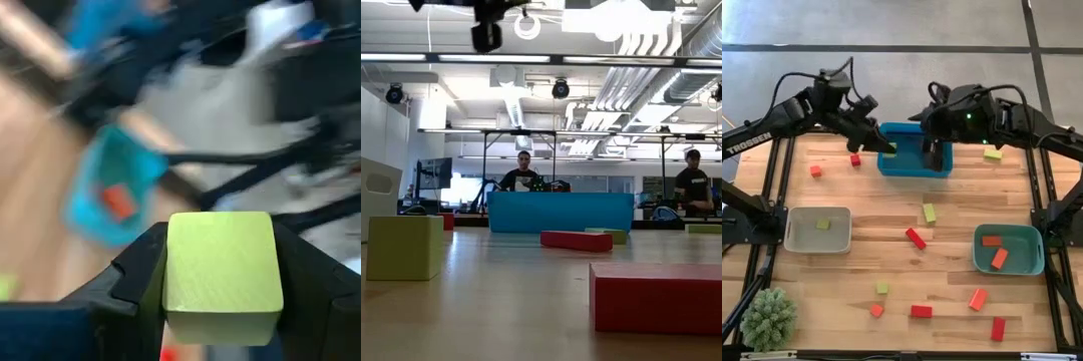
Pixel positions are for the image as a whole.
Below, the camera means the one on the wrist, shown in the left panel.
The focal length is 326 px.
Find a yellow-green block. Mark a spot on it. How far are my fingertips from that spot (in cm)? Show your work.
Where the fingertips would meet: pixel (216, 240), depth ≈ 11.0 cm
Yellow-green block: pixel (222, 266), depth ≈ 8.6 cm
Ahead = object depth − fingertip depth = 8.6 − 11.0 = -2.4 cm
Right of the fingertips ≈ -0.1 cm
Down from the fingertips ≈ 0.3 cm
Straight-line distance = √(ahead² + right² + down²) = √((-2.4)² + (-0.1)² + 0.3²) = 2.4 cm
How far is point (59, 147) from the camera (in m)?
0.569
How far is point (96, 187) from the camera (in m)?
0.583
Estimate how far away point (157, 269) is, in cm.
7.9
